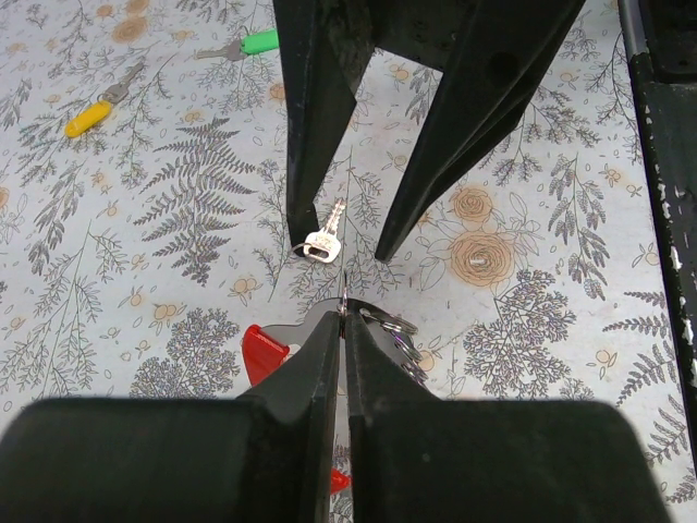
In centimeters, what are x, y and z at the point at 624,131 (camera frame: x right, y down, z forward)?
(19.5, -9.7, 29.9)

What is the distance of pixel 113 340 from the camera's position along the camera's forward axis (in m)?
0.292

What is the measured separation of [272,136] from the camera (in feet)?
1.139

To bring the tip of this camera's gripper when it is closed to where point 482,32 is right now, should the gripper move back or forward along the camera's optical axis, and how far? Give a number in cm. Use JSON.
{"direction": "back", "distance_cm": 4.9}

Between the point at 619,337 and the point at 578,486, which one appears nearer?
the point at 578,486

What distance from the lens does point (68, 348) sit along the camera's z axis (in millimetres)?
295

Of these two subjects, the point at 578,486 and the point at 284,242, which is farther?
the point at 284,242

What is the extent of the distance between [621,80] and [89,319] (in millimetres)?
432

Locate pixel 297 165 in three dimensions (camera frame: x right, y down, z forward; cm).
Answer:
(-1.9, -3.6, 14.9)

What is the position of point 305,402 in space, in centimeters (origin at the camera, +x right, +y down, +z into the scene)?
(-0.8, 2.4, 7.4)

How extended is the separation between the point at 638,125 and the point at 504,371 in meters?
0.210

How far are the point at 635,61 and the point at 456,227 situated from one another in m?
0.199

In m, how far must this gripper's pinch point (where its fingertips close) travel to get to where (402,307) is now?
0.127

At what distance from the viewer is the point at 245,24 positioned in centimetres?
41.3

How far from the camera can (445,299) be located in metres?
0.268

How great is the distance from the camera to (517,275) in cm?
26.8

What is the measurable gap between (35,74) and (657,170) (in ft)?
1.865

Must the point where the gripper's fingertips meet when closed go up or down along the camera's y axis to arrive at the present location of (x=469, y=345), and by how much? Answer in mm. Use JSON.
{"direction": "down", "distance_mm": 29}

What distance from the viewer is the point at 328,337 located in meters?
0.117

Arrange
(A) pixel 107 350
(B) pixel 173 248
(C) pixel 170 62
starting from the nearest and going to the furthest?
(A) pixel 107 350
(B) pixel 173 248
(C) pixel 170 62

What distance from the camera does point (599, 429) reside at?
33 millimetres

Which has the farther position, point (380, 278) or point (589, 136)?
point (589, 136)

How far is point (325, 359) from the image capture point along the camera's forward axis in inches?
3.97

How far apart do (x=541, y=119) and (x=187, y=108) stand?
0.974 feet

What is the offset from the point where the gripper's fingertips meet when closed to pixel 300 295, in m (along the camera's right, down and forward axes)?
(-0.030, 0.001, 0.135)

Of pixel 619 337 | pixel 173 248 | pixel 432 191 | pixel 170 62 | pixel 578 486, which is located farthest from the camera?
pixel 170 62

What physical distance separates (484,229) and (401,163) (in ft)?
0.262
